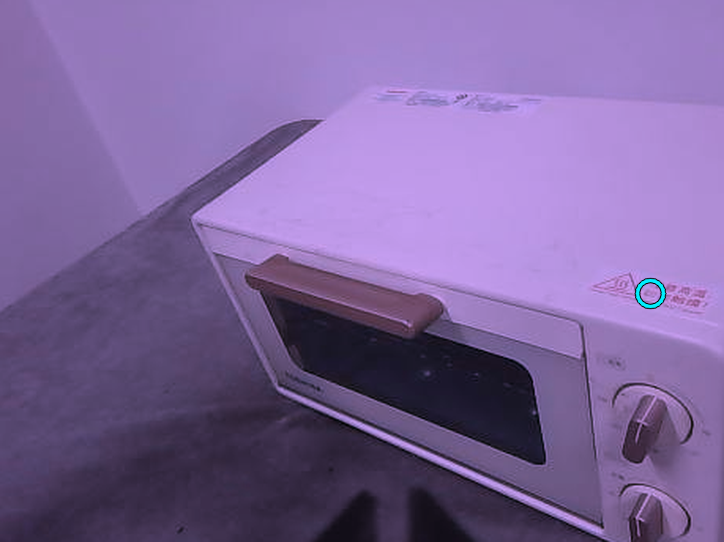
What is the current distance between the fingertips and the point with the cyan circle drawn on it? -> About 23.4 centimeters straight-line.
